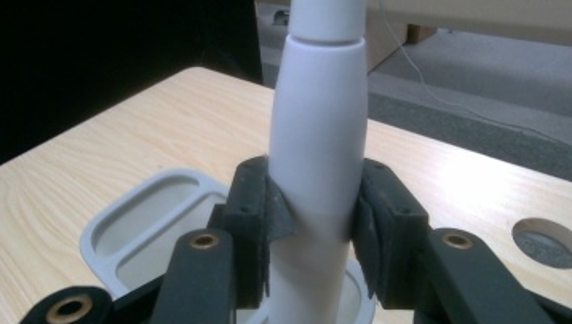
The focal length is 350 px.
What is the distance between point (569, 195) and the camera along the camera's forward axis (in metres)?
0.320

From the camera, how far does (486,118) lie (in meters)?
1.457

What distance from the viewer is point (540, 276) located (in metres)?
0.264

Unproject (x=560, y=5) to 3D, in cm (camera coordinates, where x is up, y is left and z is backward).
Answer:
(51.4, -89.9, -115.4)

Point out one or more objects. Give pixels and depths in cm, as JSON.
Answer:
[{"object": "grey holder", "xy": [139, 225], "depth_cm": 20.0}, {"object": "white brush handle", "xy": [317, 168], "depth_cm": 8.4}]

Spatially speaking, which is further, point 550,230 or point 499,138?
point 499,138

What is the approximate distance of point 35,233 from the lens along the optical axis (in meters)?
0.336

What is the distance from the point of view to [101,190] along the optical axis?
14.80 inches

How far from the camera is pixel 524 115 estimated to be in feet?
4.768

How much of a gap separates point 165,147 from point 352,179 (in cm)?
37.8

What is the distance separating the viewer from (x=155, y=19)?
37.20 inches

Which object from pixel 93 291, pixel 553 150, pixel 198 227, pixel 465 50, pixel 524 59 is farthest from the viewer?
pixel 465 50

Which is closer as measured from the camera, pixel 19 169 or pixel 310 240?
pixel 310 240

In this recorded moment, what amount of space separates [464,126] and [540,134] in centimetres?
27.1

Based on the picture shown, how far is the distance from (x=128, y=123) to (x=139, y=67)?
1.788 feet

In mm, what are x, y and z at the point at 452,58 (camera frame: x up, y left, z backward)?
(558, -895, -1876)

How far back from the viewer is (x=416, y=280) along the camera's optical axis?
7.5cm

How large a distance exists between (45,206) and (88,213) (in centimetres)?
5.7
